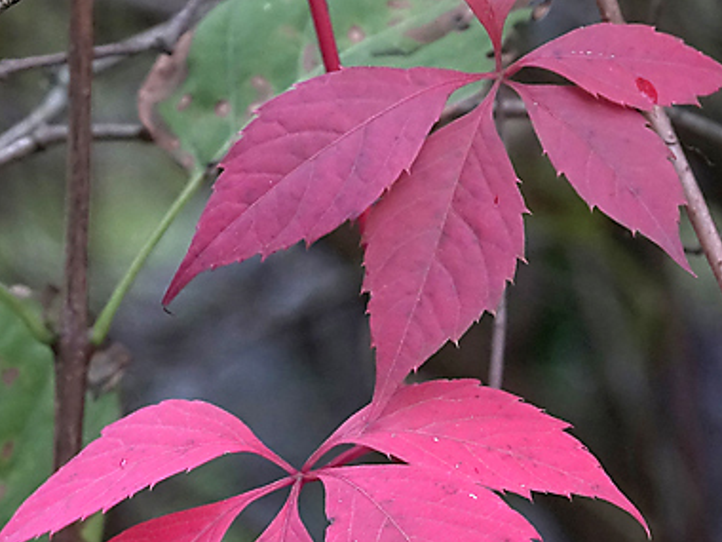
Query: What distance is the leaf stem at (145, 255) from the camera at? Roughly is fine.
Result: About 47 cm
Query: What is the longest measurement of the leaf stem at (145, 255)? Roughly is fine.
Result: About 4 cm
